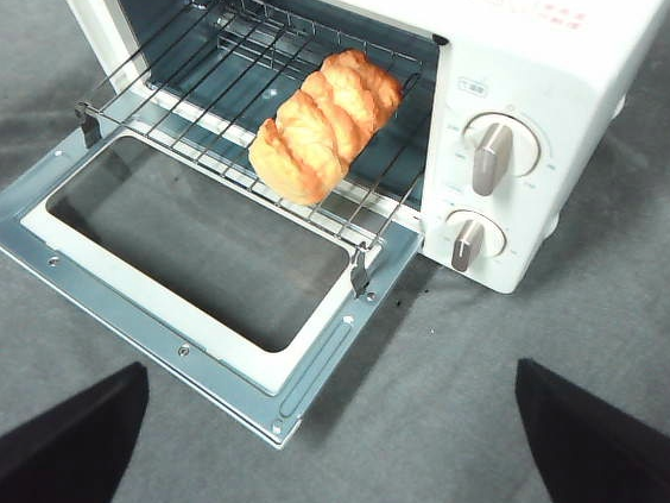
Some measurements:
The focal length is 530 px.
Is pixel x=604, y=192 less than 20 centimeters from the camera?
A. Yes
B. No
B.
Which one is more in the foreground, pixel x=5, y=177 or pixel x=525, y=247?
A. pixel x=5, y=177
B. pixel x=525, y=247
B.
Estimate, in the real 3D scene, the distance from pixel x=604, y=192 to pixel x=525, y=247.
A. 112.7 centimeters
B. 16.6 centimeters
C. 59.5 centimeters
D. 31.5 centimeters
B.
